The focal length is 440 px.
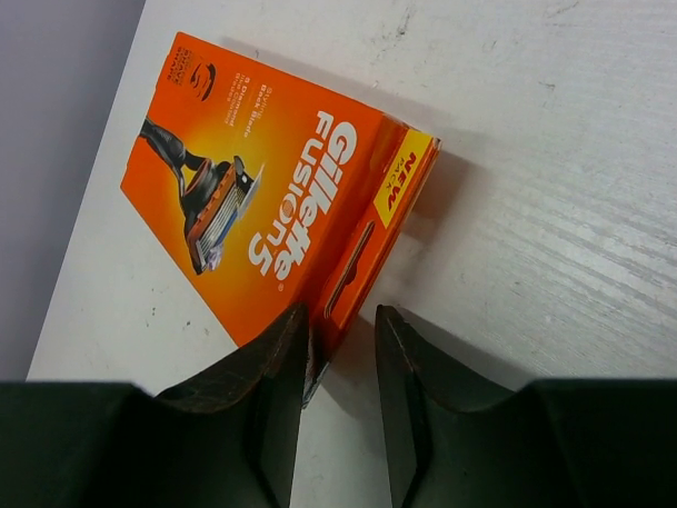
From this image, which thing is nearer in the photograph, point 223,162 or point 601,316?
point 601,316

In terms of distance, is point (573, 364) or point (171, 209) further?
point (171, 209)

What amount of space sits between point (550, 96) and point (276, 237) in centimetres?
9.9

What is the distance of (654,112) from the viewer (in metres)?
0.106

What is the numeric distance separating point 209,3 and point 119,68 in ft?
0.588

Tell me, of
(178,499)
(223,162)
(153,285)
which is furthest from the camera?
(153,285)

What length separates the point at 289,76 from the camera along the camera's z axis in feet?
0.542

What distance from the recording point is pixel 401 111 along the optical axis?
159 mm

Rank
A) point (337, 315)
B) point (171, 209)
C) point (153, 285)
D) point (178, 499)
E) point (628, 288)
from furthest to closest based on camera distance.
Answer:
1. point (153, 285)
2. point (171, 209)
3. point (337, 315)
4. point (628, 288)
5. point (178, 499)

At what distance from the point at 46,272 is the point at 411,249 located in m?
0.442

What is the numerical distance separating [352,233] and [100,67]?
37.6 cm

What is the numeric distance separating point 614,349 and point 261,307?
0.109 meters

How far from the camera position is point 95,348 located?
324 mm

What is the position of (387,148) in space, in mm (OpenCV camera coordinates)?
(15, -33, 135)

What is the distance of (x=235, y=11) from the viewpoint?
0.828 ft

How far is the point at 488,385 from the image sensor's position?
0.254ft

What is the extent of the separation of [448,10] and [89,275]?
32.8 cm

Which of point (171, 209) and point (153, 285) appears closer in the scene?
point (171, 209)

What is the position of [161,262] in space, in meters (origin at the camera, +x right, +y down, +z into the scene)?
(-0.109, 0.005, 0.270)

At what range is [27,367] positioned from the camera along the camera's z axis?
47.1 centimetres

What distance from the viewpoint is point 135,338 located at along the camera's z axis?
0.920ft

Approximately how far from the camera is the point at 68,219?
1.434 feet

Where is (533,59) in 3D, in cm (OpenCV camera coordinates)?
(5.8, -5.8, 12.9)
